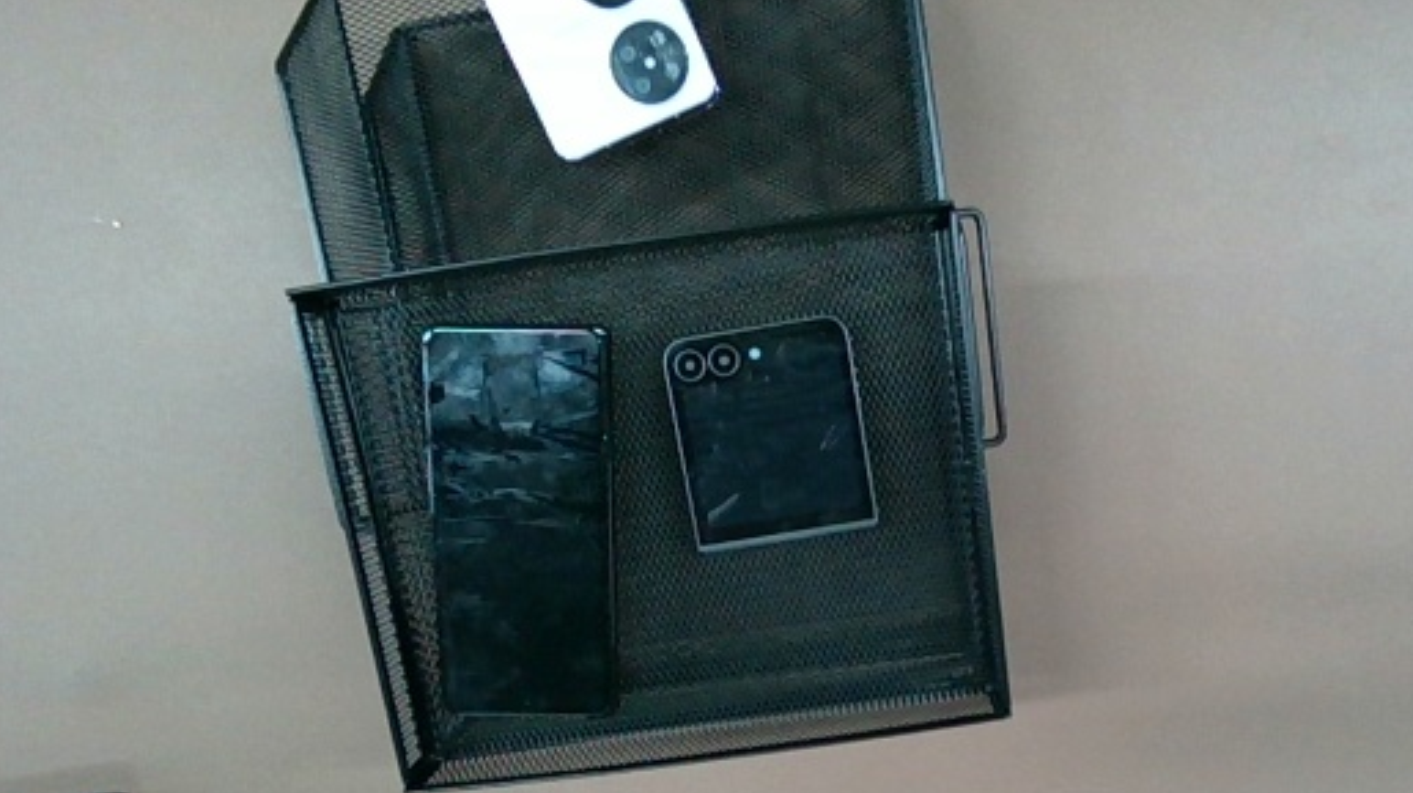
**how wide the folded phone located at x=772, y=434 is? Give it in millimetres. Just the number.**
73

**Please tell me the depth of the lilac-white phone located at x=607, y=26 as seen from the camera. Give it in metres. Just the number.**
0.433

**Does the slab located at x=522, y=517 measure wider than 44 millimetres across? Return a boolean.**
True

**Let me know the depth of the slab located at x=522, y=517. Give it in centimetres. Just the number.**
41.9

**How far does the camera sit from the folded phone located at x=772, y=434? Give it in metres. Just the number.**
0.422

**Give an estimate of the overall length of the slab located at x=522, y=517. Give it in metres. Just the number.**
0.156

